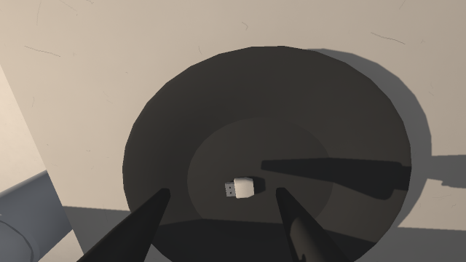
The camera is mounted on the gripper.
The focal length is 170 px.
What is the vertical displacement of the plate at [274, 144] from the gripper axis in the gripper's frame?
Go 1.6 centimeters up.
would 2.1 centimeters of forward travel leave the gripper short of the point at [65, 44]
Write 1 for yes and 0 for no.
1
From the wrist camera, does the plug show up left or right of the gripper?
Right, as far as I can tell.
